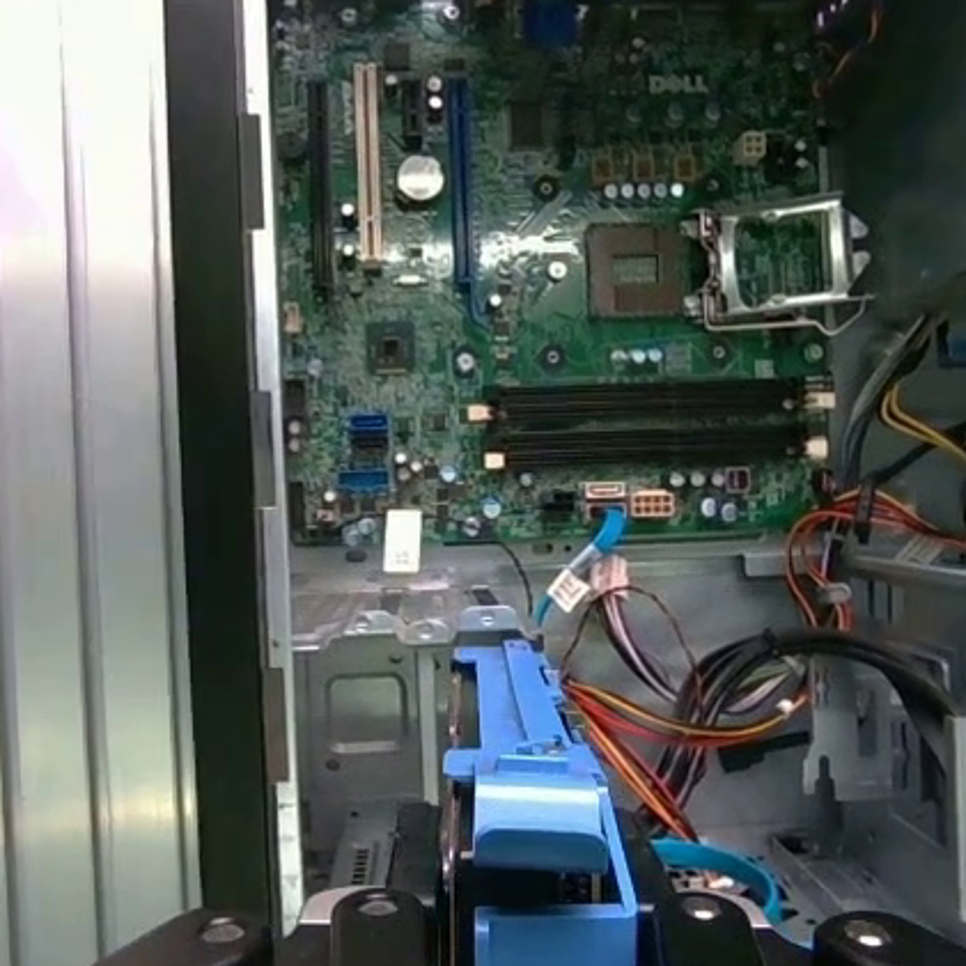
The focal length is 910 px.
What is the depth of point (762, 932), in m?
0.112
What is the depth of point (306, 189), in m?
0.396
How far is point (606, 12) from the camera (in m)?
0.403
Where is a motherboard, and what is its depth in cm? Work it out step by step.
Pixel: (510, 370)
Edge pixels: (546, 21), (556, 539)
Apparent size = √((556 − 546)² + (539 − 21)²) = 518 px
Physical size ≈ 22.8 cm
Distance from the camera = focal length × physical size / apparent size = 910 × 22.8 / 518 = 40.1 cm
